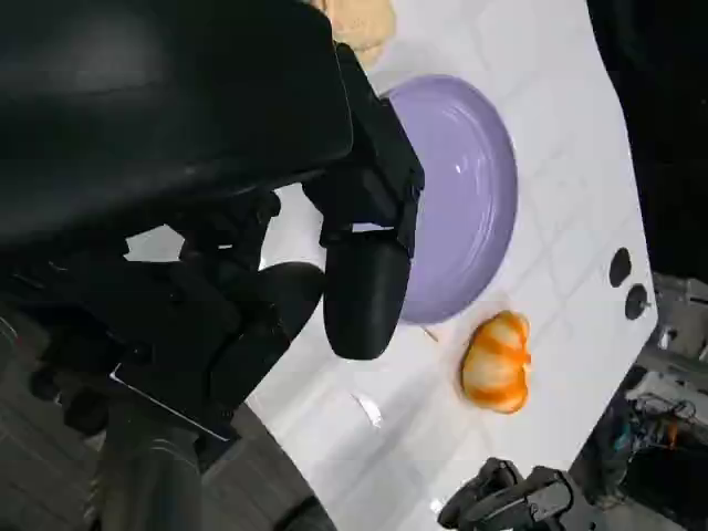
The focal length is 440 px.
Question: Camera distance of the plate located at (470, 188)?
a. 23.0 centimetres b. 39.2 centimetres c. 66.9 centimetres
Answer: b

Question: How far does the camera sit from point (678, 448)?
a. 181.4 centimetres b. 96.3 centimetres
Answer: a

Question: How far into the scene is point (531, 415), counting from the camera?
a. 104.7 centimetres b. 205.7 centimetres c. 53.3 centimetres d. 404.1 centimetres
Answer: c

Question: Depth reading at point (417, 425)?
a. 105.9 centimetres b. 41.6 centimetres c. 66.3 centimetres
Answer: b

Question: What distance separates point (425, 241) from the camera?
a. 25.3 centimetres b. 55.7 centimetres c. 37.5 centimetres d. 82.6 centimetres
Answer: c

